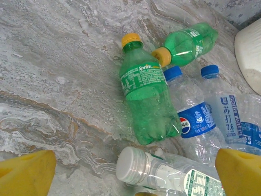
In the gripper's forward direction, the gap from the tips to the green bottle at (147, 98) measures 109 mm.
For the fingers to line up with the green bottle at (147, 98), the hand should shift 15 mm right.
